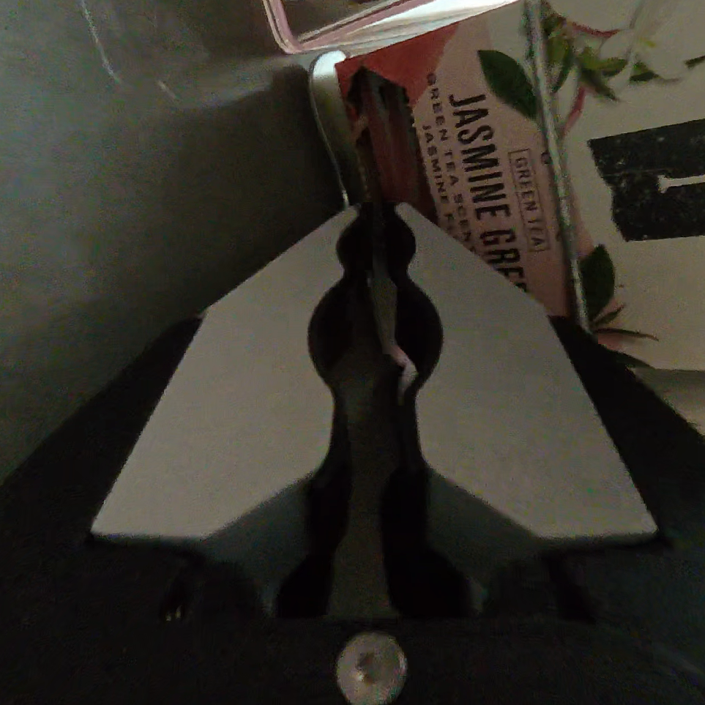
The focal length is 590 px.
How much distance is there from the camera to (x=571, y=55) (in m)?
0.111

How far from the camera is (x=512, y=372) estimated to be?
0.085 m

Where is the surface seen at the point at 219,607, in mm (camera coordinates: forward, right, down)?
(62, -12, 23)

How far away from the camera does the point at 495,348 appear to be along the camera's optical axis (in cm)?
8.9

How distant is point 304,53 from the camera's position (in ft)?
0.496

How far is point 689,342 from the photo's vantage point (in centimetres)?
12.9

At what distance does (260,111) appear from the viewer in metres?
0.142

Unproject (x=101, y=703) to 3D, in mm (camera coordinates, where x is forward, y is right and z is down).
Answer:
(53, -20, 27)

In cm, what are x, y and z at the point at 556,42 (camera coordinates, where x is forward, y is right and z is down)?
(11.1, 4.2, -6.5)

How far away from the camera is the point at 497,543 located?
7.0 cm

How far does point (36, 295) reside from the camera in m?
0.105

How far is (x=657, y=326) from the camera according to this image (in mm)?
131
